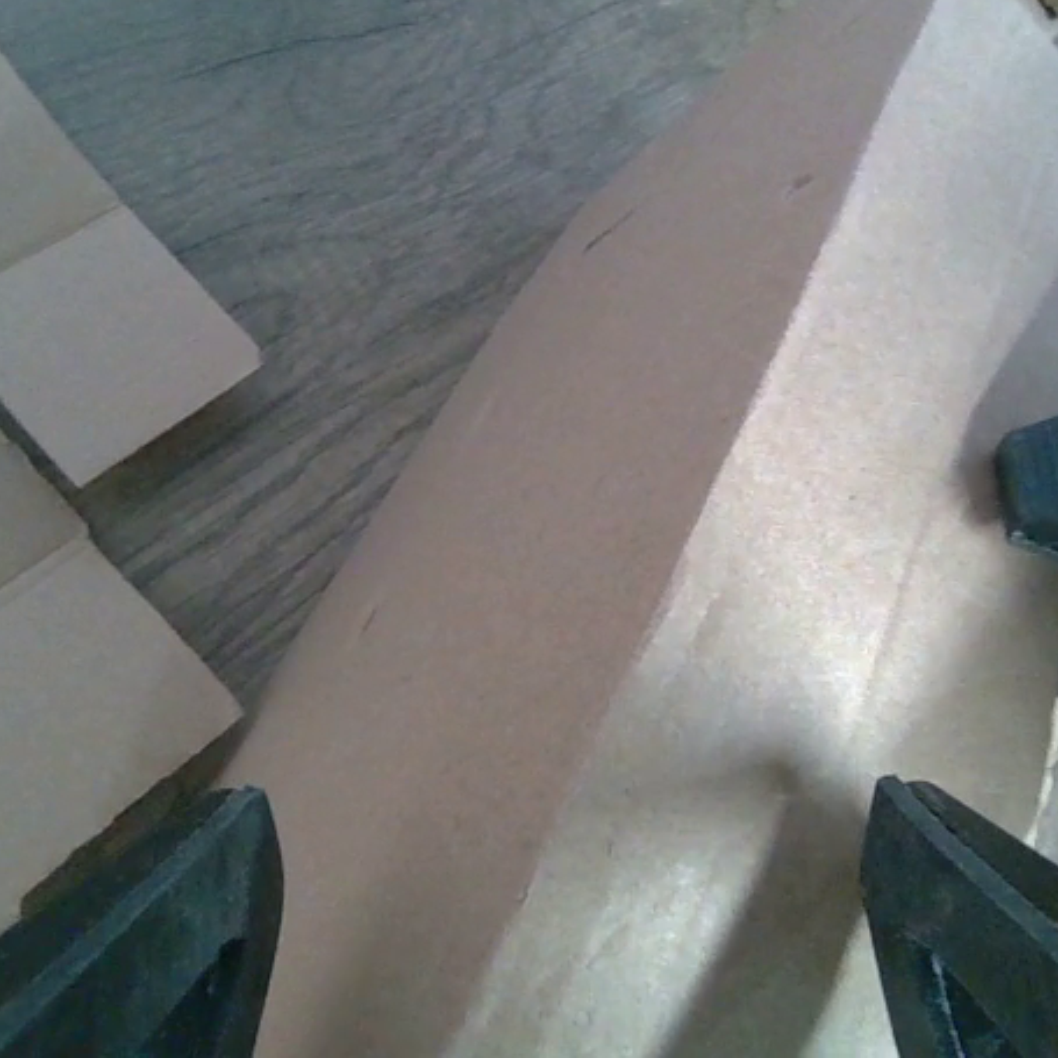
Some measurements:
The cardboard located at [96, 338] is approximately 5.6 centimetres in width.
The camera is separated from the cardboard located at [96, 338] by 22.9 centimetres.
